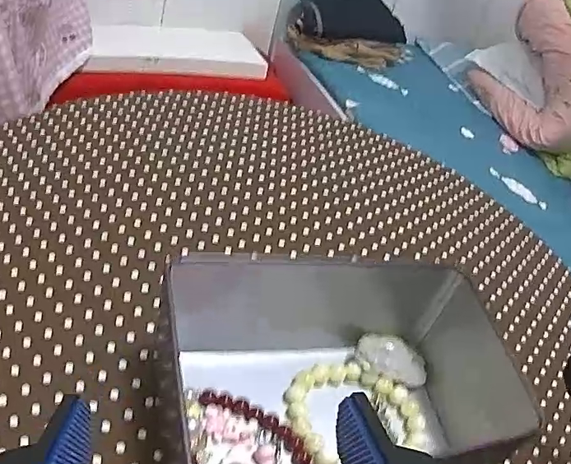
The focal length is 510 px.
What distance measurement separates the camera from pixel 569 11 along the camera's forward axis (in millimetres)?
1336

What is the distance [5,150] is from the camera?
0.339 m

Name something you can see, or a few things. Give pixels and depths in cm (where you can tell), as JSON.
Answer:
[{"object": "teal bed", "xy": [529, 161], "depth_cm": 138.0}, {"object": "brown polka-dot table", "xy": [19, 301], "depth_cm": 24.2}, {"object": "silver metal tin", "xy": [488, 383], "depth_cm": 21.9}, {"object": "cream bead bracelet", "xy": [319, 392]}, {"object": "dark red bead bracelet", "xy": [261, 417]}, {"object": "red box", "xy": [152, 82]}]

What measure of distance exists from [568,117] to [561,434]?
1.307 metres

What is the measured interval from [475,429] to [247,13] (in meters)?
1.672

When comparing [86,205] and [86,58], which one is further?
[86,58]

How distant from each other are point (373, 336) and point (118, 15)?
5.123 feet

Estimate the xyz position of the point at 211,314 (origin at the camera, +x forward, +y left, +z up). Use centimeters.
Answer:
(22.2, 3.2, -3.7)

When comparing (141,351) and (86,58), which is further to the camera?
(86,58)

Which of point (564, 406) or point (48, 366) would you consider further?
point (564, 406)

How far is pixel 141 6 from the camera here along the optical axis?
1507mm

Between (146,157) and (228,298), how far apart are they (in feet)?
0.639

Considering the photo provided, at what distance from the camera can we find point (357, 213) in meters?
0.382

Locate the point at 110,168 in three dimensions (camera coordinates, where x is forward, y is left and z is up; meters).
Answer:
(0.352, 0.125, 0.048)

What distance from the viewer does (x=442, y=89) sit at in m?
1.603

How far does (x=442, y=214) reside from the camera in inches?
16.38

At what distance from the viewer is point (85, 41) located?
4.151 ft

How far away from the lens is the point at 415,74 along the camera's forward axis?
164.0cm
